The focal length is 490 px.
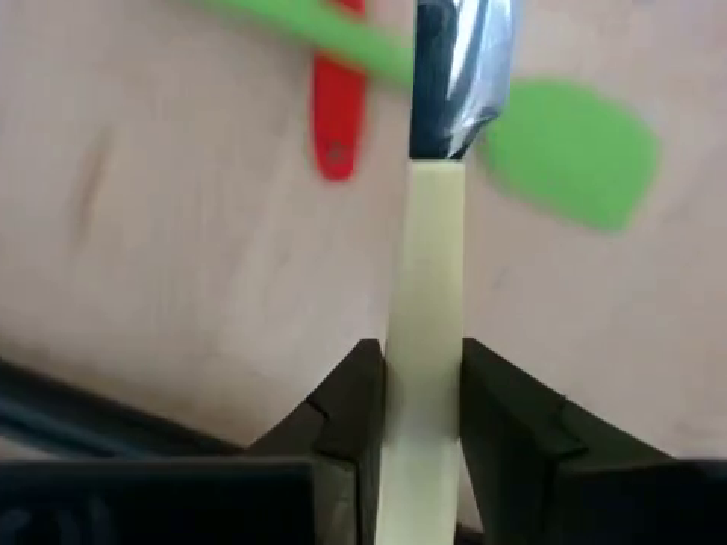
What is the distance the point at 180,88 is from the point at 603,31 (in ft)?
0.502

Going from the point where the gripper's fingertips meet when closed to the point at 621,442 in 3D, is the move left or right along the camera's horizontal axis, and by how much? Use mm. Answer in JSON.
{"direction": "right", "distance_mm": 21}

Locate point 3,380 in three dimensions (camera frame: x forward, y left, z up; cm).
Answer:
(20.6, 15.2, -4.6)

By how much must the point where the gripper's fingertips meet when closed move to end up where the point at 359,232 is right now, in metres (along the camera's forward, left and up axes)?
(0.087, 0.013, 0.036)

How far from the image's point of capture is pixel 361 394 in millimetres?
77

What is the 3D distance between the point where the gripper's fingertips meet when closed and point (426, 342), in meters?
0.018

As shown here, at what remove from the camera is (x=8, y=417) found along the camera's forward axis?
207 mm

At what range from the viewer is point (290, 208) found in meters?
0.194

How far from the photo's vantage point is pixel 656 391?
21.2 centimetres

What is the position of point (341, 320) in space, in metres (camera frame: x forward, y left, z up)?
(0.207, 0.009, -0.020)

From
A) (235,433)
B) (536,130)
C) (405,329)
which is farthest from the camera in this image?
(235,433)

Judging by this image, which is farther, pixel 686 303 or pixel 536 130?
pixel 686 303

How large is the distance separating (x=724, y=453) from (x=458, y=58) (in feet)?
0.756

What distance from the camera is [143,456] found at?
205 mm

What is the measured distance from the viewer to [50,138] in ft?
0.618

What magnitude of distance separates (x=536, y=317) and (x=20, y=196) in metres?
0.215

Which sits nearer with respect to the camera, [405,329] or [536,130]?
[405,329]

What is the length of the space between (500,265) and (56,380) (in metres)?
0.198

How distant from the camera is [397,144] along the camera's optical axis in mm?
186

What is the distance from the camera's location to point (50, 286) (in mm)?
205

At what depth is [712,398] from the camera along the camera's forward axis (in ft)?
0.693

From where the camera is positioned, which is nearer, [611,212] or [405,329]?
[405,329]

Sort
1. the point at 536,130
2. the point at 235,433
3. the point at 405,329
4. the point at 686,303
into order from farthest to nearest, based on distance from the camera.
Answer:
1. the point at 235,433
2. the point at 686,303
3. the point at 536,130
4. the point at 405,329

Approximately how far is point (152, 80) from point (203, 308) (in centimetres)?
9.0

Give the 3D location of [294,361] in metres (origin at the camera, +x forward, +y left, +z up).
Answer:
(0.213, 0.030, -0.038)

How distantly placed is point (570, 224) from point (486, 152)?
45 mm

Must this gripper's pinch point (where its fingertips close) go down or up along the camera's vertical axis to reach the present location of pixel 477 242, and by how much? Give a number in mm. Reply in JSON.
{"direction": "up", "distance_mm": 31}
